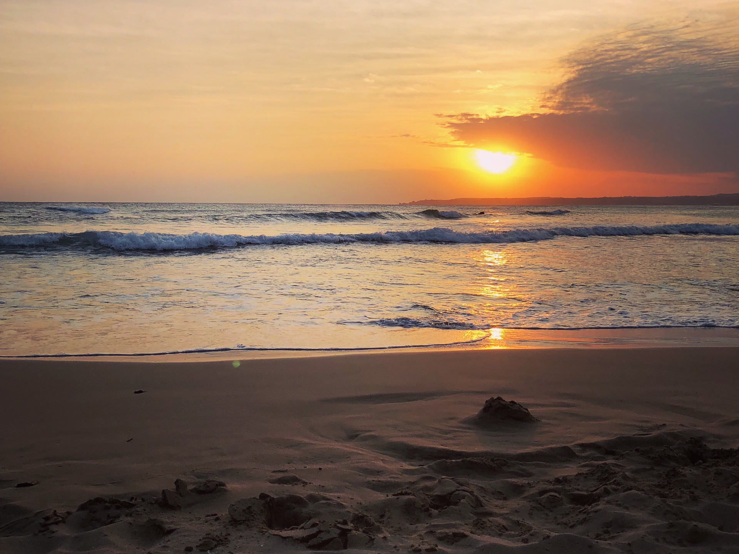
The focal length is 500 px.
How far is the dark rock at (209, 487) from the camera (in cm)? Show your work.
Edge pixels: (189, 490), (225, 485)
Physical size ≈ 18.8 cm
Size in the image = sqrt((225 - 189)^2 + (490 - 485)^2) = 36 px
Depth = focal length * physical size / size in the image = 500 * 18.8 / 36 = 261.1 cm
